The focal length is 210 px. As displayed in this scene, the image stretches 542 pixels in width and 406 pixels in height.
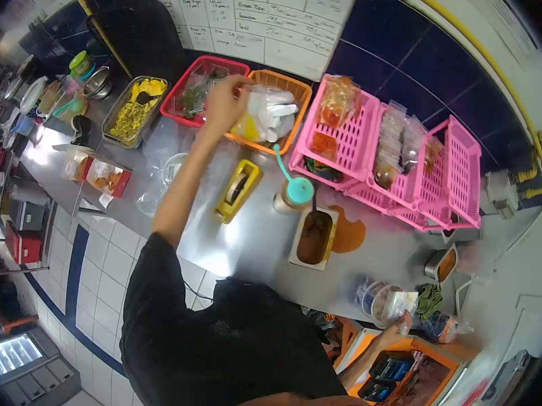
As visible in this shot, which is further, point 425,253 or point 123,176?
point 425,253

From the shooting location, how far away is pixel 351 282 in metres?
0.672

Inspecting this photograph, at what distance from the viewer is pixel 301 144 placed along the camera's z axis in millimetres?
510

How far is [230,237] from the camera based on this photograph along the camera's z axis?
25.60 inches

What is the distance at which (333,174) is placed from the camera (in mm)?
685

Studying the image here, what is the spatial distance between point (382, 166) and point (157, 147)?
74.1 cm

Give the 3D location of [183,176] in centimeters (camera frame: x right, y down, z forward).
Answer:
(-15.2, -4.7, 34.0)

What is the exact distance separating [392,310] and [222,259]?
0.555 metres

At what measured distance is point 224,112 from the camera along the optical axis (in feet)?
1.110

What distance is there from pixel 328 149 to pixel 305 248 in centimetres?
30.9

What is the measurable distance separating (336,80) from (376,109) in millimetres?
153

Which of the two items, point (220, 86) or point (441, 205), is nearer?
point (220, 86)

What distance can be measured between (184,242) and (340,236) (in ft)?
1.720

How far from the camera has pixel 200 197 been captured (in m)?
0.642

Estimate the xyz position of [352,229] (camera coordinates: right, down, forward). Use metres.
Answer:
(0.275, 0.090, 0.667)

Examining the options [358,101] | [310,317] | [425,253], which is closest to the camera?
[358,101]

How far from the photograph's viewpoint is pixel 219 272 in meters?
0.646

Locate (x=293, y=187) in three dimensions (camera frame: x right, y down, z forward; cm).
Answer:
(5.0, -3.3, 46.2)

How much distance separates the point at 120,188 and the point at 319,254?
2.353 ft

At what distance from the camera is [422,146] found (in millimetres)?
546

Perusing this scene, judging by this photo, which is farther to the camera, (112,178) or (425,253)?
(425,253)

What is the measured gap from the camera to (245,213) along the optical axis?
2.141 feet

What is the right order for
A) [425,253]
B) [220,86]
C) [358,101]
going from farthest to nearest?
[425,253]
[358,101]
[220,86]
